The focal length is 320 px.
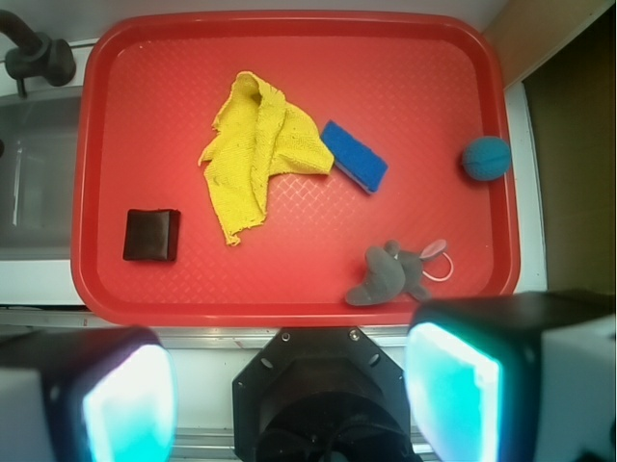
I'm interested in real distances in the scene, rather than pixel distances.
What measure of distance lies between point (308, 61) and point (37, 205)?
30.0 centimetres

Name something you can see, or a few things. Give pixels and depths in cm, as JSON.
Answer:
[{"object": "red tray", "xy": [288, 298], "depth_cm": 28.6}, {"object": "black box", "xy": [151, 236], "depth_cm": 26.7}, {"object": "yellow cloth", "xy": [255, 153], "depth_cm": 27.7}]

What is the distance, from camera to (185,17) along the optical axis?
0.974ft

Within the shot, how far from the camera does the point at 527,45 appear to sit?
0.849 ft

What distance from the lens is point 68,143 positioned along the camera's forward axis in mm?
299

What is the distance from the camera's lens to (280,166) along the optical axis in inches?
11.21

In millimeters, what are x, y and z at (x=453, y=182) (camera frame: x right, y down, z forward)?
(152, -50, 296)

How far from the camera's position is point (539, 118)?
29.4 cm

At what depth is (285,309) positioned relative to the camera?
28.0cm

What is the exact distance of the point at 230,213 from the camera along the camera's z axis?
11.28 inches

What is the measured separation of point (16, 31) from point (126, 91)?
11.0 centimetres

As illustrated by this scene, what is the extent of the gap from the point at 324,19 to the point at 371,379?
0.333 metres

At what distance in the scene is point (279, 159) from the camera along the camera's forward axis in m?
0.281

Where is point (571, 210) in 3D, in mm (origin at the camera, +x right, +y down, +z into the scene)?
(250, -23, 266)

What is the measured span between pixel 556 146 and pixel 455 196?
0.346 ft
